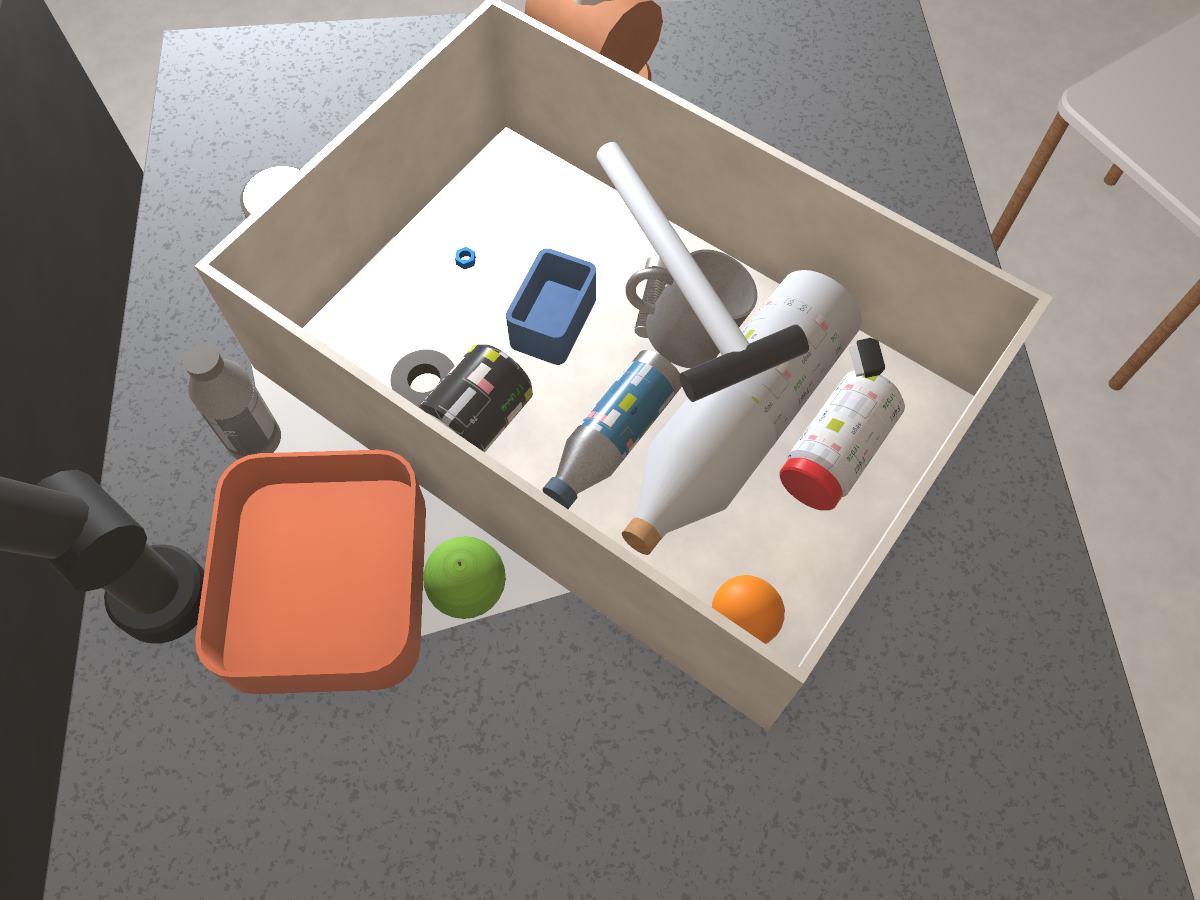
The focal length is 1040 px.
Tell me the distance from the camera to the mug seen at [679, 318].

About 96.1 cm from the camera.

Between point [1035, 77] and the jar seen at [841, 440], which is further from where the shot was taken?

point [1035, 77]

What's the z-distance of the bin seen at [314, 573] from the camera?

About 93.5 cm from the camera.

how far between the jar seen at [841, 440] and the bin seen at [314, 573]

I get 48.6 cm.

